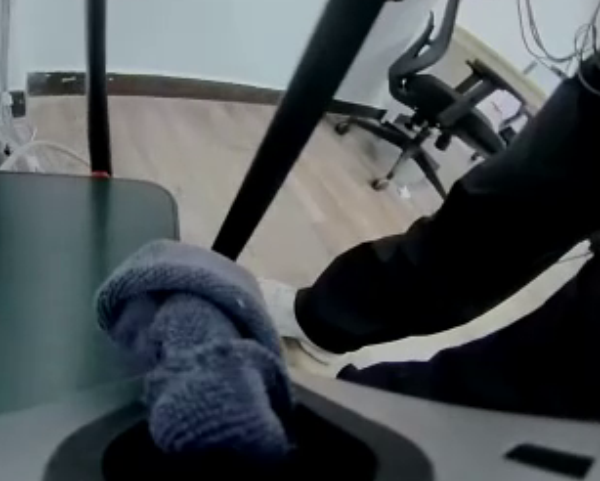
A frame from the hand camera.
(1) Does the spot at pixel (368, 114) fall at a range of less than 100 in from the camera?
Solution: yep
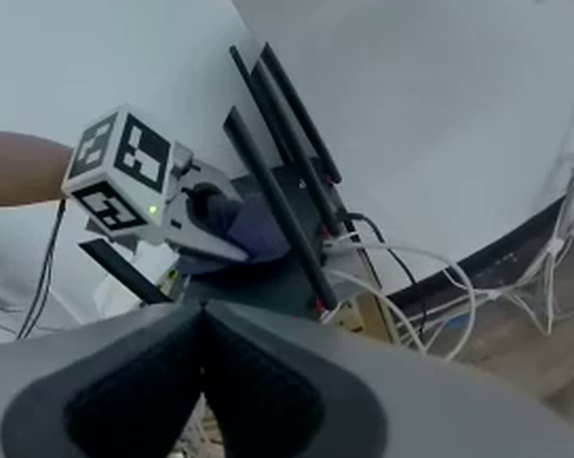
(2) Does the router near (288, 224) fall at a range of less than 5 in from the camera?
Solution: nope
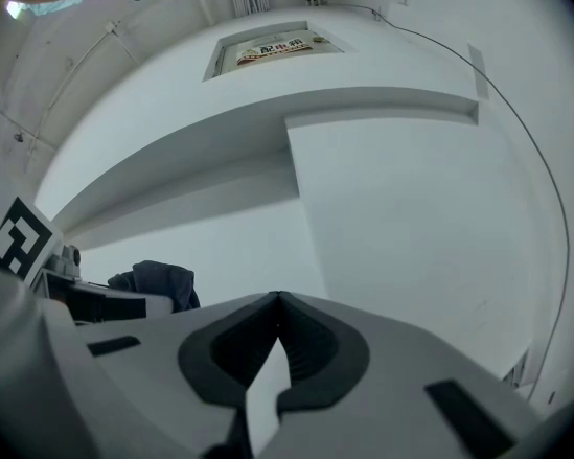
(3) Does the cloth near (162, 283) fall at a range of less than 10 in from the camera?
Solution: yep
